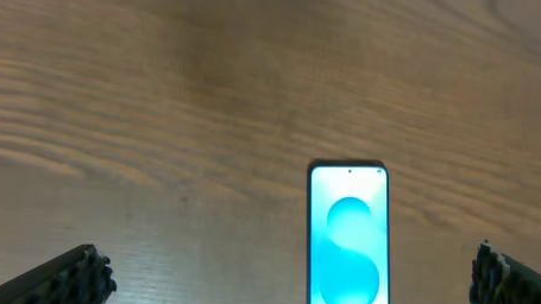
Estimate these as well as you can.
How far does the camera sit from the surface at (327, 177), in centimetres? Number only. 34.1
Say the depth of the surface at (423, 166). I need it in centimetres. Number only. 36.7
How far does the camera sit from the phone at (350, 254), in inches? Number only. 13.4
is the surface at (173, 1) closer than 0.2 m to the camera No.
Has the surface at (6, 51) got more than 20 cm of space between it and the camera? Yes.
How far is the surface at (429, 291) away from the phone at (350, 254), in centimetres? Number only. 9.3
